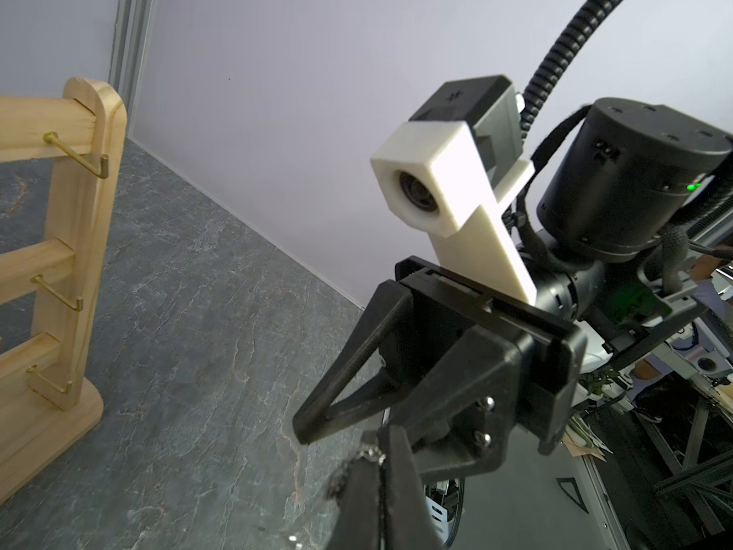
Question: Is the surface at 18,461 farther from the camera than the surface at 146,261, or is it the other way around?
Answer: The surface at 146,261

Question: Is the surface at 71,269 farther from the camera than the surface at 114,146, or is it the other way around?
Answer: The surface at 71,269

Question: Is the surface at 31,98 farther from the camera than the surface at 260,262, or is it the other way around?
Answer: The surface at 260,262

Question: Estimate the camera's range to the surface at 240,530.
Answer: 30.6 cm

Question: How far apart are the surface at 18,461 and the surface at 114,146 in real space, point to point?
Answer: 25.6 cm

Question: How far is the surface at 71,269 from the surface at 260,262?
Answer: 37.8 cm

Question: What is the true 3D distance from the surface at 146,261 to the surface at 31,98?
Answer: 35.3 cm

